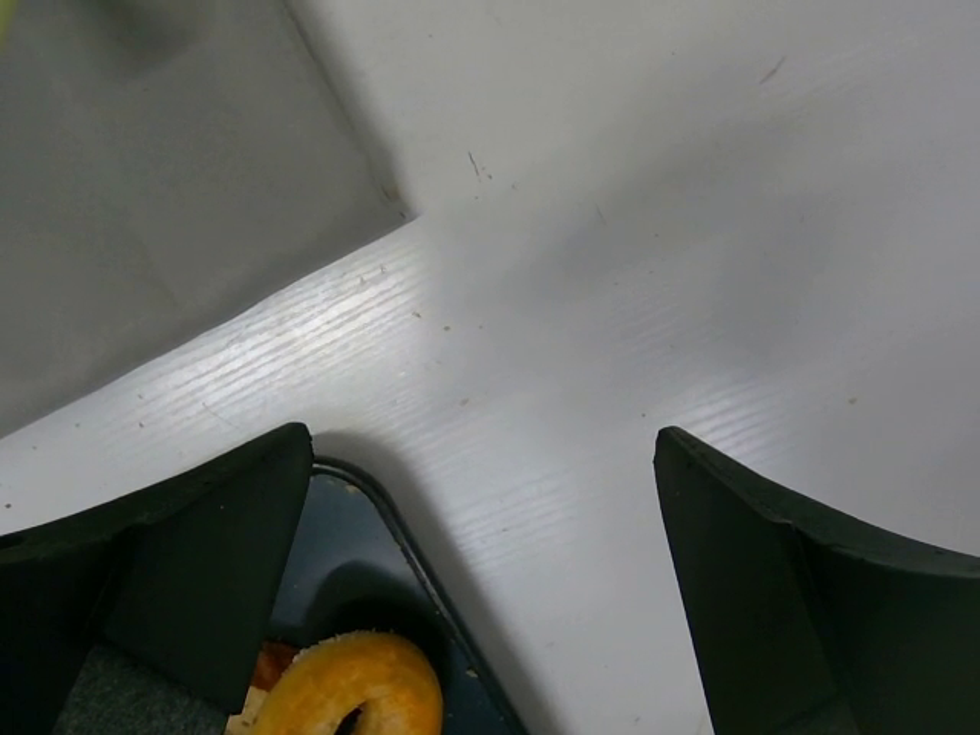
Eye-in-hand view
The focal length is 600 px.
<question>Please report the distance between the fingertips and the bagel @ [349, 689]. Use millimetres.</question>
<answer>About 169 mm straight-line.</answer>
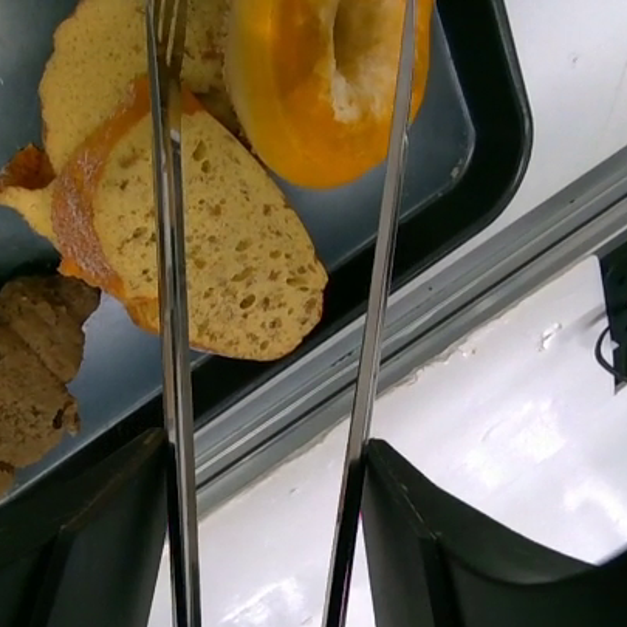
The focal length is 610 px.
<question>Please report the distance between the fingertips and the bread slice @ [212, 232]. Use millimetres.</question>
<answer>About 99 mm straight-line.</answer>
